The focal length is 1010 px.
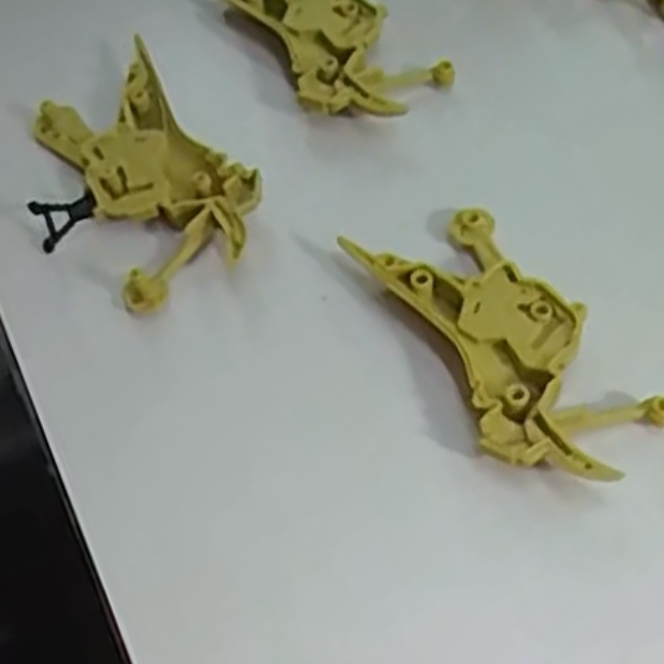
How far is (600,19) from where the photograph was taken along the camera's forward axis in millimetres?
379

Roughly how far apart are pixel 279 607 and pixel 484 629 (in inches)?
2.05

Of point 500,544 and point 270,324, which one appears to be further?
point 270,324

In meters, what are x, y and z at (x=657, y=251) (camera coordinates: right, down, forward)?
(0.102, -0.025, 0.313)

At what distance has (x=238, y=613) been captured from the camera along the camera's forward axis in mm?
256

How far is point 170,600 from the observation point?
0.843ft

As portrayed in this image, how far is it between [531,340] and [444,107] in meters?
0.11

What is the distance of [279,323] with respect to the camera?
1.008ft

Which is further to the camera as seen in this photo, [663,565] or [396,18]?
[396,18]

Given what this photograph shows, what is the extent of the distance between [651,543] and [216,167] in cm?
17.3

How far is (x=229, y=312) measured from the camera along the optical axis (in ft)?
1.02

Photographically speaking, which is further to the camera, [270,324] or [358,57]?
[358,57]

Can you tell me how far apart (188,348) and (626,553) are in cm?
13.9

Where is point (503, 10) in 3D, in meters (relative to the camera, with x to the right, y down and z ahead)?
(0.066, -0.123, 0.388)

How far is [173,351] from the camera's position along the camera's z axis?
1.006 ft

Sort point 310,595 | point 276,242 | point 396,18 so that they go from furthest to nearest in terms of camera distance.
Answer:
1. point 396,18
2. point 276,242
3. point 310,595

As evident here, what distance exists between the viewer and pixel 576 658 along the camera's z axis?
0.804 ft

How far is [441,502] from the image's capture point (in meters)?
0.27

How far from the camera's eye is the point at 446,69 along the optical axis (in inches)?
13.89

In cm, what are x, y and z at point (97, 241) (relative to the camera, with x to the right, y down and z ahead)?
(-7.5, -2.9, 32.8)

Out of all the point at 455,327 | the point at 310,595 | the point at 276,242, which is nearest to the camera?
the point at 310,595

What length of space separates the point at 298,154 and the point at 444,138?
5.1cm

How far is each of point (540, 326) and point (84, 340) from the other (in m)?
0.14
